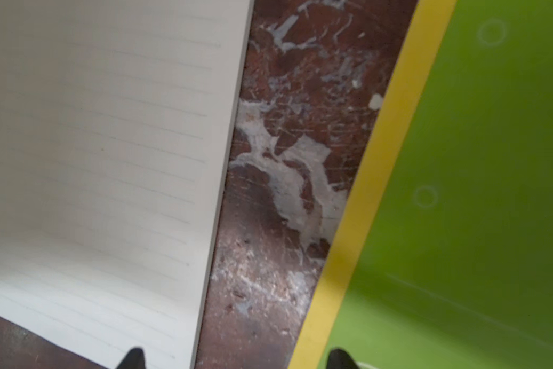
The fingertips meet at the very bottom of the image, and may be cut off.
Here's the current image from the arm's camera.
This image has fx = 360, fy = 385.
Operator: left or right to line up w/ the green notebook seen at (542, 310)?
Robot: right
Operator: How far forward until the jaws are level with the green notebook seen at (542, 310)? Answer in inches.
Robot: around 0.6 in
